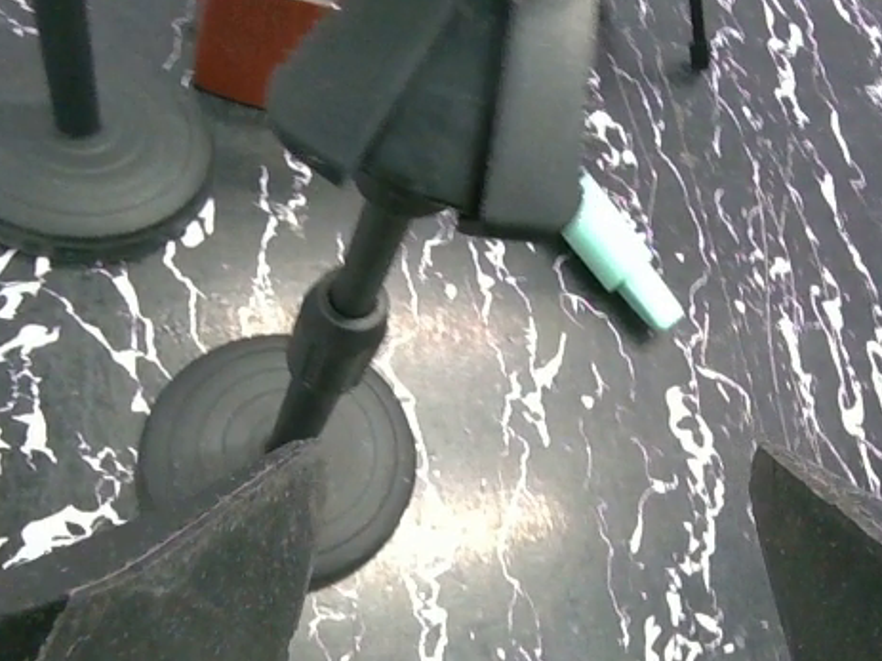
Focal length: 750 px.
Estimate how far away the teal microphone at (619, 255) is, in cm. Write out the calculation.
True size ≈ 3.0 cm
Edges: (595, 275), (638, 240)
Size in the image = √((638 - 595)² + (275 - 240)²) = 55 px
Distance from the camera = focal length · true size / size in the image = 750 · 3.0 / 55 = 40.9 cm
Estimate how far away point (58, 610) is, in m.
0.068
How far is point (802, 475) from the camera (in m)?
0.122
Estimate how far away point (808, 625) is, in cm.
11.7
